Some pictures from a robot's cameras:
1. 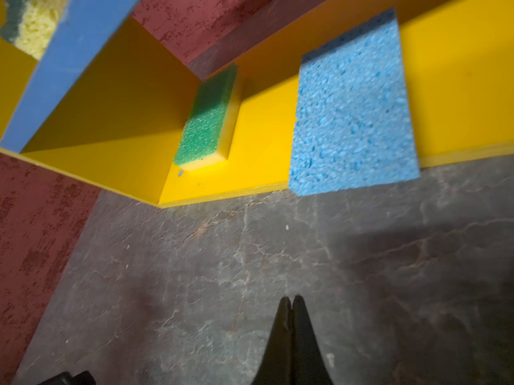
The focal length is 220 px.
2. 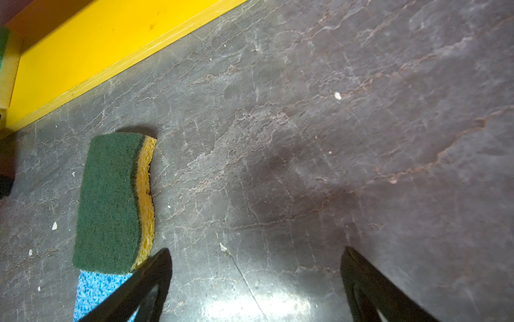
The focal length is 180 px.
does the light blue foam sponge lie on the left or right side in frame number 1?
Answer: right
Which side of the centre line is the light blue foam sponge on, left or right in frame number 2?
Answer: left
